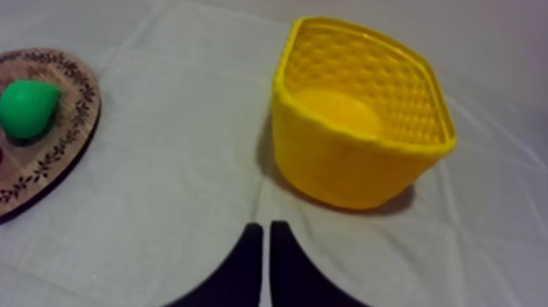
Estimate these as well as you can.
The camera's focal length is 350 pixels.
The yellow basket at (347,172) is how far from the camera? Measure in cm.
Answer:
It's 30.0 cm away.
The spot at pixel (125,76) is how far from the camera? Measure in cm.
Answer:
It's 42.1 cm away.
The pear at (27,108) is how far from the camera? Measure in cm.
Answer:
It's 29.4 cm away.
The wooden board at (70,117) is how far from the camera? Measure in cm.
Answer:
It's 34.3 cm away.
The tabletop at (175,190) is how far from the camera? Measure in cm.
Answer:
It's 32.3 cm away.
